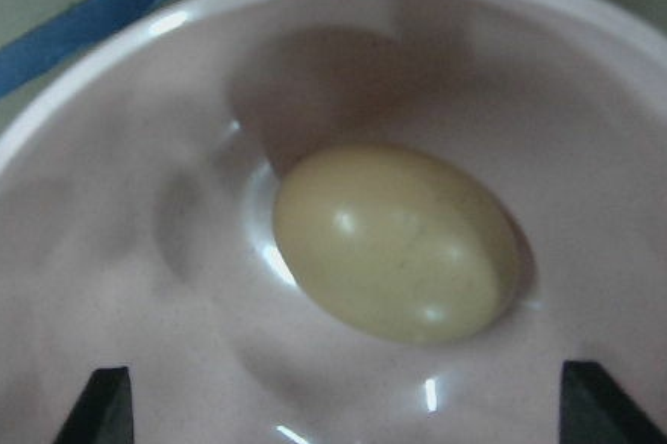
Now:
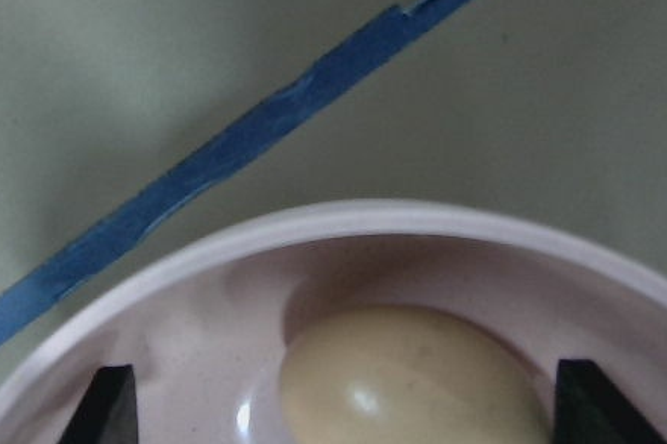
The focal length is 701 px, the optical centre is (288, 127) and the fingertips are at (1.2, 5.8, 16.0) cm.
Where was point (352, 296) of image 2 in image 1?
[345, 131]
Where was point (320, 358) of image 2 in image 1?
[308, 187]
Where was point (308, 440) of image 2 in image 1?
[292, 260]
